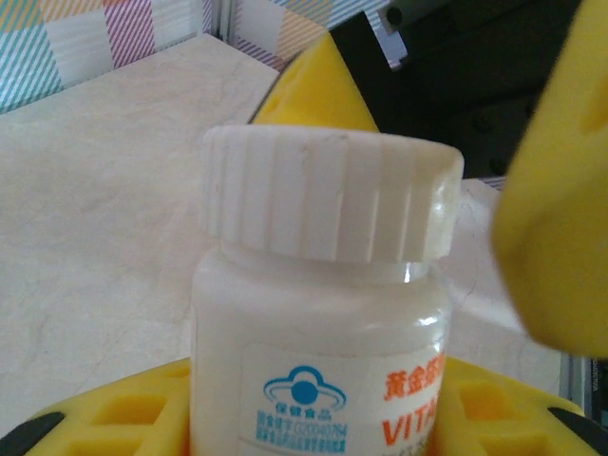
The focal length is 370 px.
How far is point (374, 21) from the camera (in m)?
0.606
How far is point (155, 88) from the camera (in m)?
0.550
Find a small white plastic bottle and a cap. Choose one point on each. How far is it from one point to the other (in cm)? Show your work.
Small white plastic bottle: at (321, 299), depth ≈ 5.2 cm
Cap: at (298, 192), depth ≈ 5.1 cm
Offset across the image ≈ 1.5 cm
Depth offset = 5.2 − 5.1 = 0.1 cm
Straight-line distance = √(offset across the image² + depth offset²) = √(1.5² + 0.1²) = 1.5 cm
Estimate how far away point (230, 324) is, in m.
0.055
